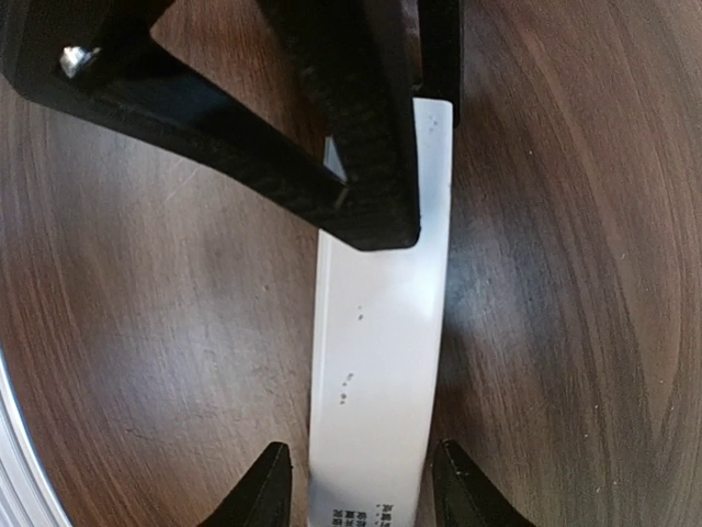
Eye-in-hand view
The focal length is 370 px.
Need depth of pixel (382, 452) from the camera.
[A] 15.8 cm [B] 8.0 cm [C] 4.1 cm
B
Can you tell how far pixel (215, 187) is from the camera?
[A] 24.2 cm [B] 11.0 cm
B
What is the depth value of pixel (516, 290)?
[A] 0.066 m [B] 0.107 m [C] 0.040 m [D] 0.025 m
B
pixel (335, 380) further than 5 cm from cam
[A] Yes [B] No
A
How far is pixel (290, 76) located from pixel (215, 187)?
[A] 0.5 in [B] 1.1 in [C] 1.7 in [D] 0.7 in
C
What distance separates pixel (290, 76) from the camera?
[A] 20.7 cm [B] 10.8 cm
B
